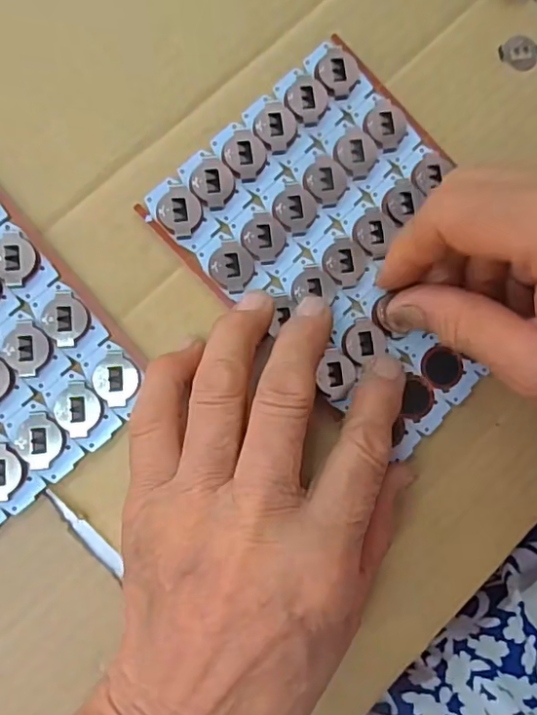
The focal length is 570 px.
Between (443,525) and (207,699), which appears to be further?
(443,525)

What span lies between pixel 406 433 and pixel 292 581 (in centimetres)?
9.3

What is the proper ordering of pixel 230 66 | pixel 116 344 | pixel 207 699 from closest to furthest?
1. pixel 207 699
2. pixel 116 344
3. pixel 230 66

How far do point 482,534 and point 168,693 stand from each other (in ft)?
0.459

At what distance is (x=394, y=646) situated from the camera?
227 mm

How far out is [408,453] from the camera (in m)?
0.233

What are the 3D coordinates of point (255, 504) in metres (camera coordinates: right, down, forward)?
(-0.004, 0.045, 0.173)

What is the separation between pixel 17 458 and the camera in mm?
214

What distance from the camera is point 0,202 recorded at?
0.751 ft

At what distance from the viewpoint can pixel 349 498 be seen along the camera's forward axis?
182 mm

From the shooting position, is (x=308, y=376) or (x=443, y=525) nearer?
(x=308, y=376)

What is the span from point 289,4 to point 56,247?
14.5 centimetres

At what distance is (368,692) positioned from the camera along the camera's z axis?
0.736 feet

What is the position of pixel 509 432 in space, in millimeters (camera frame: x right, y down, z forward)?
(103, 32, 242)

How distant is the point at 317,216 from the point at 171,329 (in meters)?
0.077

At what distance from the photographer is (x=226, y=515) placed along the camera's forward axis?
0.569ft

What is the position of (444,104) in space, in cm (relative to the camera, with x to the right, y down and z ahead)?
(7.8, -11.2, 25.8)

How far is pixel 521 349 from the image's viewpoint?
19.3cm

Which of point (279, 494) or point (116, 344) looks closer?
point (279, 494)

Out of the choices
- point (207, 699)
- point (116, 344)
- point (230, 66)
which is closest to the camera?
point (207, 699)

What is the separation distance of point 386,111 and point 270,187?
59mm

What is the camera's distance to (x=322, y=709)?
0.722 feet

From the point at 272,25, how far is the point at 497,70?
10.3 centimetres
